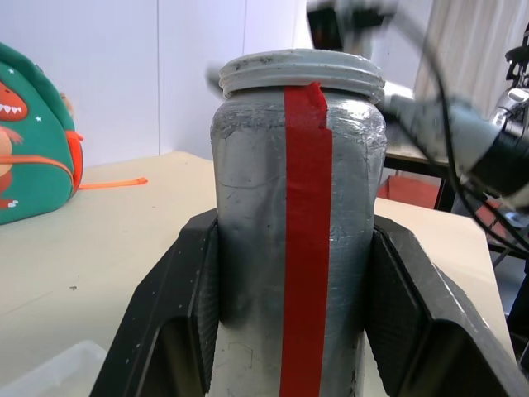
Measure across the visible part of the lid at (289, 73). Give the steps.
Real size ≈ 3.8 cm
Edge pixels: (220, 71), (381, 77)
Size in pixels = √((381 − 220)² + (77 − 71)²) = 161 px
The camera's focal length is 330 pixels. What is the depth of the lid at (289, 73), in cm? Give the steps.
Distance from the camera = focal length × real size / size in pixels = 330 × 3.8 / 161 = 7.8 cm
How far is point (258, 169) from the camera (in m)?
0.071
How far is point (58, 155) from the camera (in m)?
0.496
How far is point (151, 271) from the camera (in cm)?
6.9
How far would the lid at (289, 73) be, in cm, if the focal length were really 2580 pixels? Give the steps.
Distance from the camera = focal length × real size / size in pixels = 2580 × 3.8 / 161 = 60.9 cm
